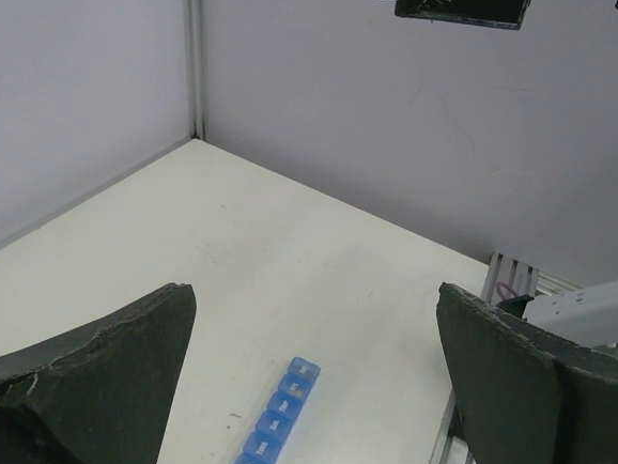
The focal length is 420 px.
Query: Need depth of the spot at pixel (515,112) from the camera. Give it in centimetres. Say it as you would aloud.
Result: sixty-eight centimetres
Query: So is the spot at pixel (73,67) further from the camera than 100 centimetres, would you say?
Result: no
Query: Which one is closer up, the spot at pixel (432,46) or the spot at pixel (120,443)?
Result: the spot at pixel (120,443)
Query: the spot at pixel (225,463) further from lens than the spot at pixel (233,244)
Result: no
